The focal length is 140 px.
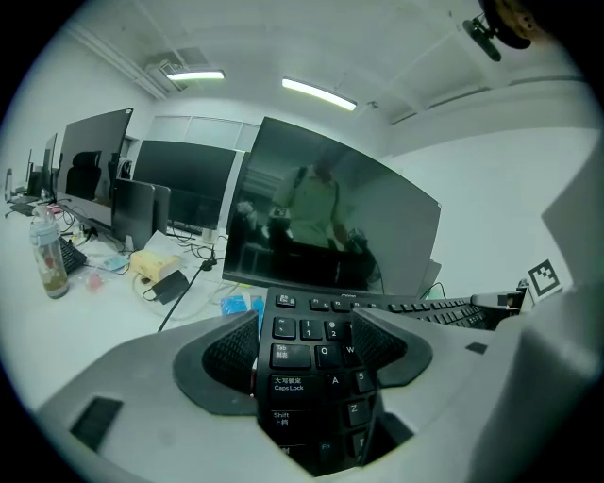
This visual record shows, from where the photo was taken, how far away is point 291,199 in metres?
0.275

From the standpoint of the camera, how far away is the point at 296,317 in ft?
0.321

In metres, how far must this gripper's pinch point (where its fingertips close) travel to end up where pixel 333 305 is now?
0.015

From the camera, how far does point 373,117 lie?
2.398 metres

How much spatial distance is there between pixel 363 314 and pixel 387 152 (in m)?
3.712

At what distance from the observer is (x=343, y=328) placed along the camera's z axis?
9.6cm

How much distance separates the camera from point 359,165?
11.66 inches

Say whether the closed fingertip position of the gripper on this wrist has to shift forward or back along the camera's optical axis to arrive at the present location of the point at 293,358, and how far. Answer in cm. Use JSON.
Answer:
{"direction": "back", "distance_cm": 3.8}

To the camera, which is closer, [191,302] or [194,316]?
[194,316]

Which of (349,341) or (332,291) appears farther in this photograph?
(332,291)

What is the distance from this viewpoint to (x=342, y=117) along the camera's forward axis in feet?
7.660

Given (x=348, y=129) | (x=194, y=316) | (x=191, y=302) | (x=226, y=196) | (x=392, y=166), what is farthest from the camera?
(x=348, y=129)

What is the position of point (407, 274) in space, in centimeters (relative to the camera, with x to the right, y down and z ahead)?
(31.7, 10.5, 38.3)

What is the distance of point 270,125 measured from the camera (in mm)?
242

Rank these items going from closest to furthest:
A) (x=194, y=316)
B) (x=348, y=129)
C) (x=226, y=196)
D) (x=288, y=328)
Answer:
1. (x=288, y=328)
2. (x=194, y=316)
3. (x=226, y=196)
4. (x=348, y=129)

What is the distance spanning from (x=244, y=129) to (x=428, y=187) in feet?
10.399

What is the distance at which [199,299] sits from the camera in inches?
11.93

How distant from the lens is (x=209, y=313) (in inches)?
10.93

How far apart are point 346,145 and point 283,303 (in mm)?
339

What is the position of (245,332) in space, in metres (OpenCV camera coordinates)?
(-0.033, 0.051, 0.067)

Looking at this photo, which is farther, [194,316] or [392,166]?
[392,166]

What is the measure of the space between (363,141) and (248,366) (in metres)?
3.548

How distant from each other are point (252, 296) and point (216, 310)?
0.319 feet

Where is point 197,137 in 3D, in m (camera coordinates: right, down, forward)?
(-2.103, -2.023, 2.015)

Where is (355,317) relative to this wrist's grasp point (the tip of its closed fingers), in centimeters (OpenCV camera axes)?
(2.4, -0.3, -2.7)

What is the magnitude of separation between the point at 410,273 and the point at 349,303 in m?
0.403

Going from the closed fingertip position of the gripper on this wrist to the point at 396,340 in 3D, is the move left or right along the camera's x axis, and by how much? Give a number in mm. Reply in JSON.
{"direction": "right", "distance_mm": 31}
